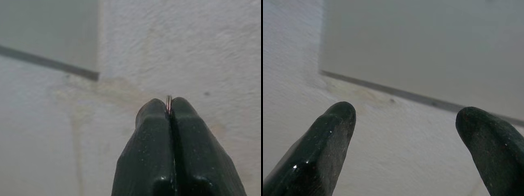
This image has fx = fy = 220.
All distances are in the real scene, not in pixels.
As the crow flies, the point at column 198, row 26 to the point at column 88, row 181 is 23.7 centimetres.
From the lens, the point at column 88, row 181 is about 29.5 centimetres away.
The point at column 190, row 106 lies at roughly 8.9 centimetres from the camera.
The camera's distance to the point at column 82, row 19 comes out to 19.1 centimetres.
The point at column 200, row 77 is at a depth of 17.1 centimetres.
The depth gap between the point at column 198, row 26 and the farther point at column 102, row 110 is 7.6 centimetres.
